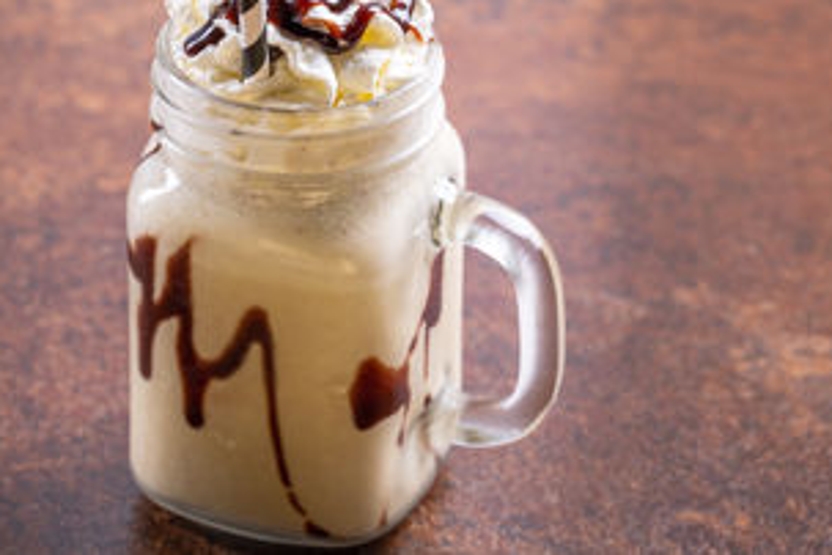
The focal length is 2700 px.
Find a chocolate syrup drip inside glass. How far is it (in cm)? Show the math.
Position in the image: (190, 355)
Opposite edges: (130, 243), (328, 534)
Size in the image = √((328 − 130)² + (534 − 243)²) = 352 px
True size ≈ 8.7 cm
Distance from the camera = focal length × true size / size in the image = 2700 × 8.7 / 352 = 66.7 cm
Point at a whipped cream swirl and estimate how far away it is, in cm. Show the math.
Position in the image: (297, 53)
Opposite edges: (168, 26), (429, 53)
Size in the image = √((429 − 168)² + (53 − 26)²) = 262 px
True size ≈ 6.4 cm
Distance from the camera = focal length × true size / size in the image = 2700 × 6.4 / 262 = 66.0 cm
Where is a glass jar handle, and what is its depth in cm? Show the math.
Position in the image: (531, 314)
Opposite edges: (495, 201), (523, 435)
Size in the image = √((523 − 495)² + (435 − 201)²) = 236 px
True size ≈ 5.9 cm
Distance from the camera = focal length × true size / size in the image = 2700 × 5.9 / 236 = 67.5 cm
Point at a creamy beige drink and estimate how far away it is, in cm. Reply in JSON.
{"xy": [297, 251], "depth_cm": 65.1}
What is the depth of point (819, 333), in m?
0.78
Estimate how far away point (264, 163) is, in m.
0.65
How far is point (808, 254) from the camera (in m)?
0.81
